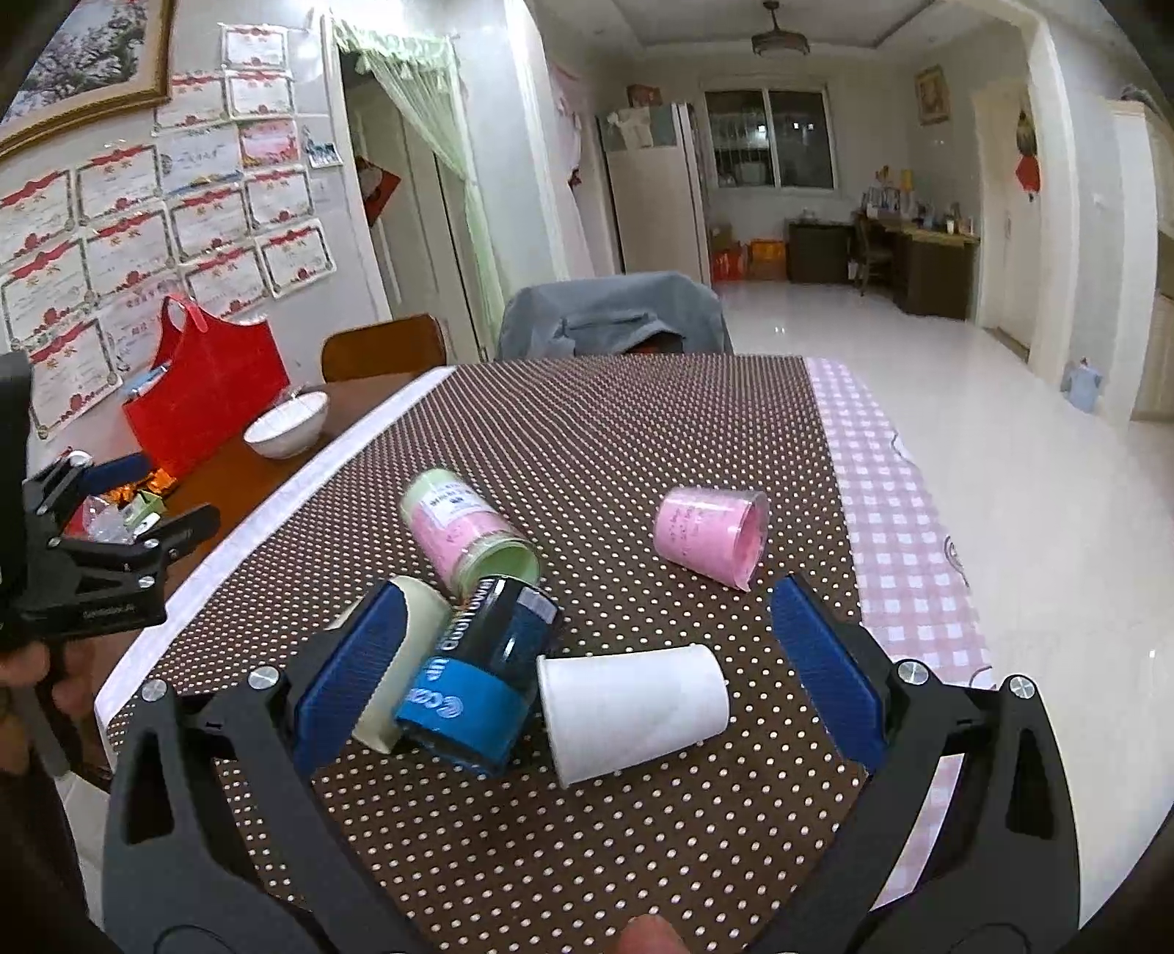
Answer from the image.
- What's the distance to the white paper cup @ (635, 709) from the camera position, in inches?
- It's 7.2 in away.
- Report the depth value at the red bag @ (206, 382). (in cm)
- I'd estimate 70.8 cm.
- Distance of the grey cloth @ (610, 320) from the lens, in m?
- Around 0.934 m.
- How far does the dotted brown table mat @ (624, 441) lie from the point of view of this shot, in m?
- I'd estimate 0.497 m.
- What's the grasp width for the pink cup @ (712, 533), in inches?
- Best guess: 2.3 in.
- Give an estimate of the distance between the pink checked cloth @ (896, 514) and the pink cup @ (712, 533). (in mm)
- That's roughly 189 mm.
